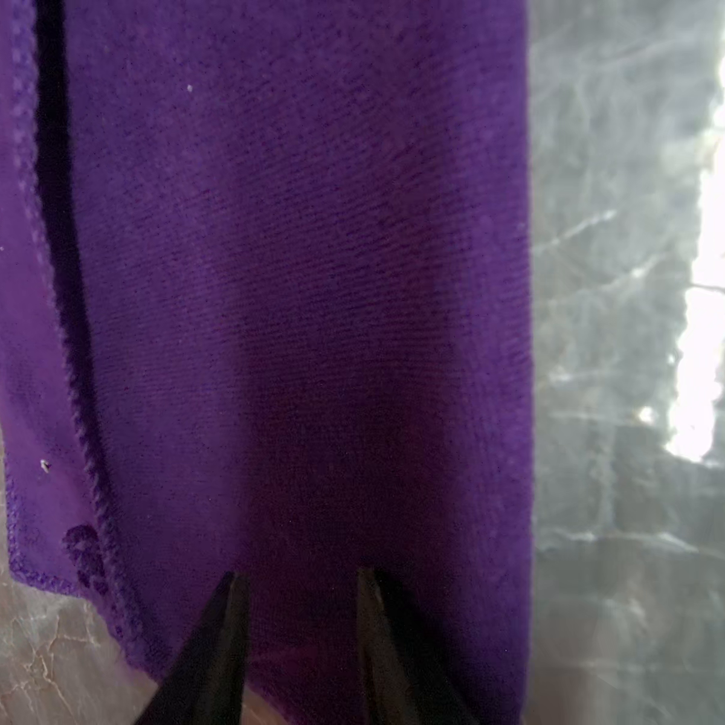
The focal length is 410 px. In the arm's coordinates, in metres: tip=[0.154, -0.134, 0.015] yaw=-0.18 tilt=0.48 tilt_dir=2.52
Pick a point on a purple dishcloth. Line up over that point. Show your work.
Purple dishcloth: at (237, 187)
Spot straight below the gripper: (311, 577)
Error right in the image ≈ -0.015 m
Error up in the image ≈ 0.084 m
Image right, in the arm's axes = (cos(yaw), sin(yaw)) = (cos(-0.18), sin(-0.18)) = (0.984, -0.179)
Image up, in the arm's axes = (-sin(yaw), cos(yaw)) = (0.179, 0.984)
Move = error right · image right + error up · image up = -0.015 · (0.984, -0.179) + 0.084 · (0.179, 0.984) = (0.000, 0.085) m
Goal = tip + move = (0.154, -0.134) + (0.000, 0.085) = (0.154, -0.049) m
Distance to move = √(0.000² + 0.085²) = 0.085 m
Already lined up (within 0.02 m)? 0.085 ≥ 0.02, so no
